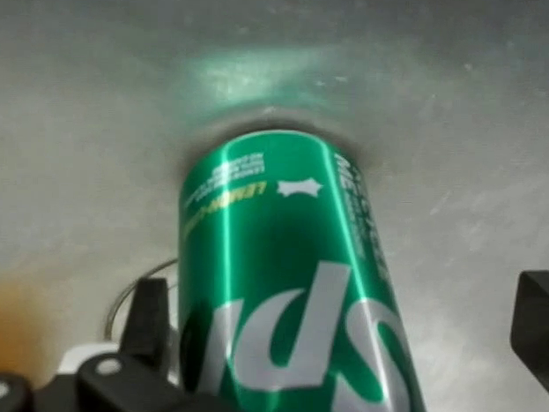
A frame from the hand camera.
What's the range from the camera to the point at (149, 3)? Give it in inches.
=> Roughly 6 inches.
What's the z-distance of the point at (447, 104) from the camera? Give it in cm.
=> Roughly 19 centimetres.
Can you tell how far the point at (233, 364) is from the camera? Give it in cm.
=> Roughly 13 centimetres.
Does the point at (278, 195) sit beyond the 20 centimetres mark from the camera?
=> No.
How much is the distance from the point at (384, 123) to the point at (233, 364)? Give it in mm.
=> Roughly 90 millimetres.
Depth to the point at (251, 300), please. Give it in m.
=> Roughly 0.14 metres.
